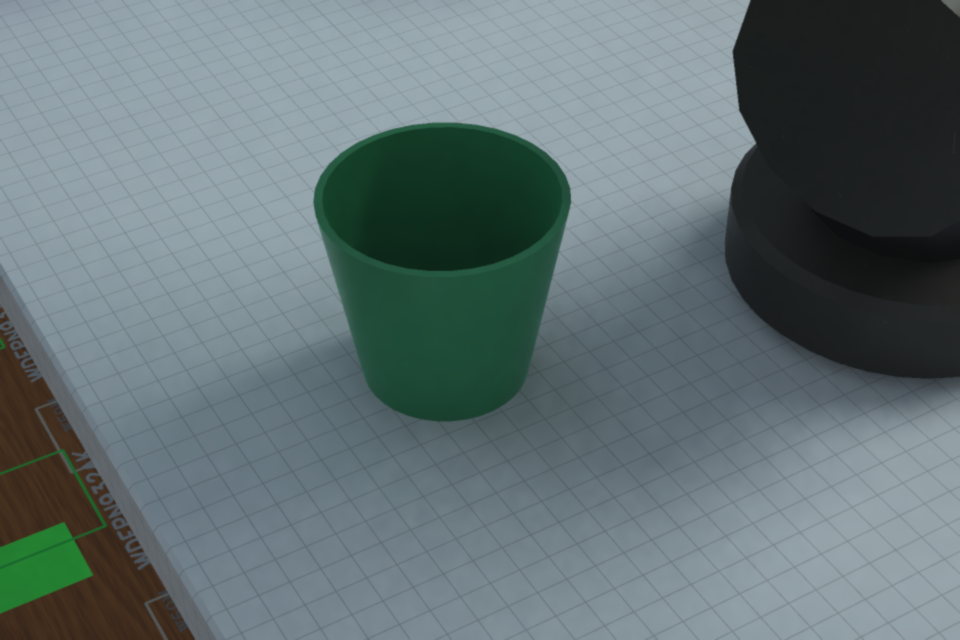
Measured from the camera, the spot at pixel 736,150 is 0.741 metres away.
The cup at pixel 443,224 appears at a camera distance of 0.638 metres.
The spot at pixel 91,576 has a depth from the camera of 1.612 metres.
